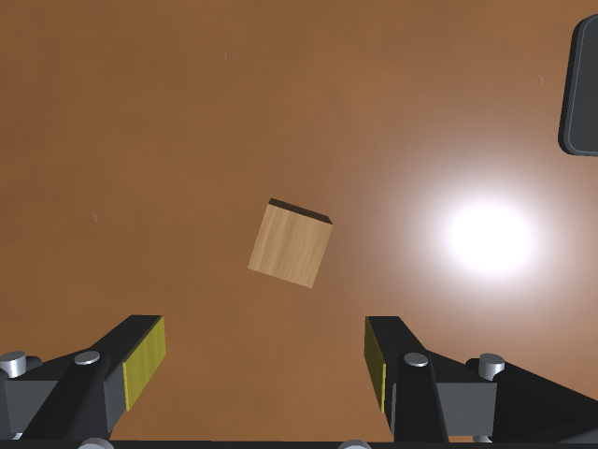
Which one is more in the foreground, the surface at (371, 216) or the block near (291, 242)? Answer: The block near (291, 242)
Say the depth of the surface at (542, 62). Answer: 22.4 centimeters
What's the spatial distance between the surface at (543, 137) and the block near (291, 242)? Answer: 14.9 centimeters
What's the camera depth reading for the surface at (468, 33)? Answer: 22.1 centimeters
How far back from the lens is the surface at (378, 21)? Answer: 22.0 centimeters
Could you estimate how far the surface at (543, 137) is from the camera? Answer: 23.0 centimeters
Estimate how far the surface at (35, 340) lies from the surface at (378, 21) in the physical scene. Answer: 25.6 centimeters
